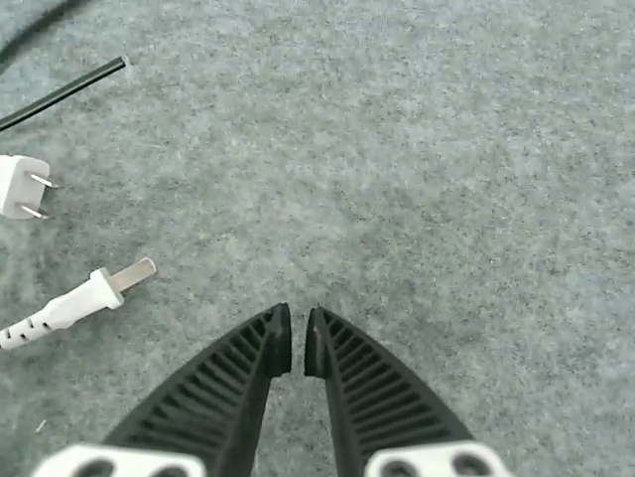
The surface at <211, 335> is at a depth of 6.8 in.
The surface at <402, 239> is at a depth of 7.9 in.
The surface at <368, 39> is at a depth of 10.1 in.
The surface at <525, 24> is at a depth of 11.0 in.
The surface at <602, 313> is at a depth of 7.7 in.
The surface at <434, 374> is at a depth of 6.9 in.
